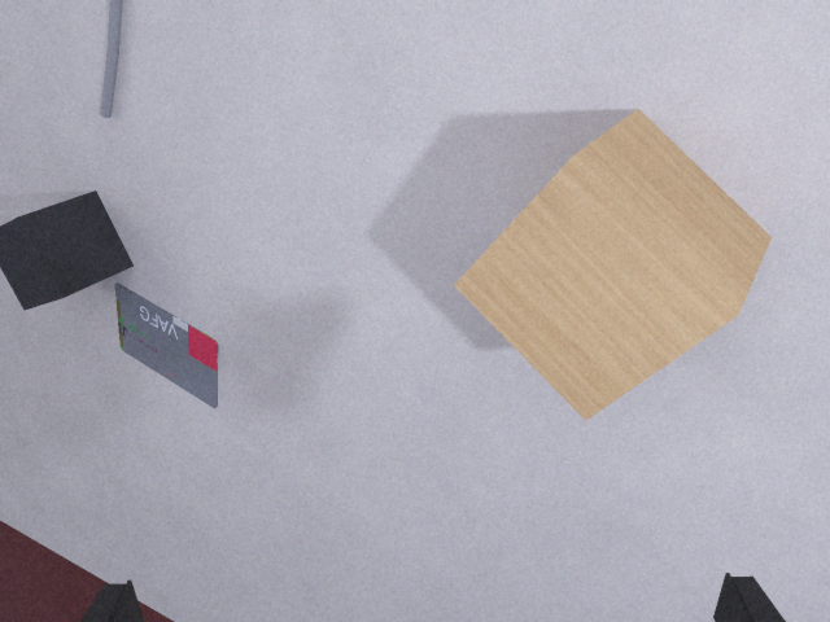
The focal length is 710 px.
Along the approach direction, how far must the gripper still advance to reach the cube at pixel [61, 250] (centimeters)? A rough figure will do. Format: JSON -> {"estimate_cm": 28}
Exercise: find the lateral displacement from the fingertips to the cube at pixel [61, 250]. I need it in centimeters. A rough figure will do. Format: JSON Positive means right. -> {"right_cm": -20}
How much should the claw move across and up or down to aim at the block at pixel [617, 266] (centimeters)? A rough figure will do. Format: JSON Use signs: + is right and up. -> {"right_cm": 5, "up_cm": 2}
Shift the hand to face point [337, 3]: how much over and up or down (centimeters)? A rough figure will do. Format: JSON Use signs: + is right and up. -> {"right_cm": -3, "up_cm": 7}
